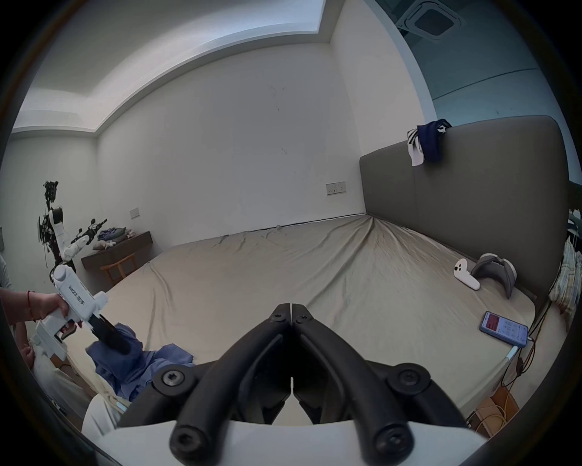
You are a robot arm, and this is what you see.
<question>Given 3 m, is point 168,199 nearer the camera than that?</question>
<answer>yes</answer>
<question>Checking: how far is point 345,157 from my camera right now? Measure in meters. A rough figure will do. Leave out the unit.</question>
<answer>1.4</answer>
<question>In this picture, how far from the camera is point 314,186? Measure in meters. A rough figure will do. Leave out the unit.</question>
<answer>1.4</answer>
